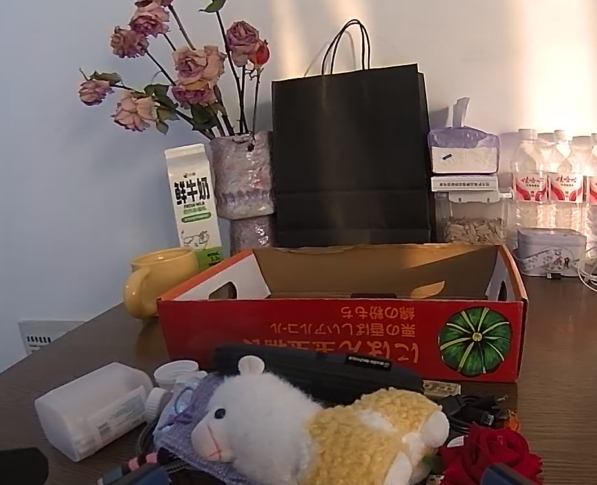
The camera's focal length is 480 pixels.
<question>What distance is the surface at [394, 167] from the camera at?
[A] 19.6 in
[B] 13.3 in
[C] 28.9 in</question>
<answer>[C]</answer>
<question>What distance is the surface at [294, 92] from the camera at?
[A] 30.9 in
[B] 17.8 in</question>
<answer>[A]</answer>
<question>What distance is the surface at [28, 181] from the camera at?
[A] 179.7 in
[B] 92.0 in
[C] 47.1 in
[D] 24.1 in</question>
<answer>[C]</answer>
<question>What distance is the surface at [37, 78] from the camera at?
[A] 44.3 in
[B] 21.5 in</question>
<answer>[A]</answer>
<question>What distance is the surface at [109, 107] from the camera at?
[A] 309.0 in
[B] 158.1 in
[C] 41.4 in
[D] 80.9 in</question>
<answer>[C]</answer>
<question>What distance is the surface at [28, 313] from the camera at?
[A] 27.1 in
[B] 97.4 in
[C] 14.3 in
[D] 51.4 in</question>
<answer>[D]</answer>
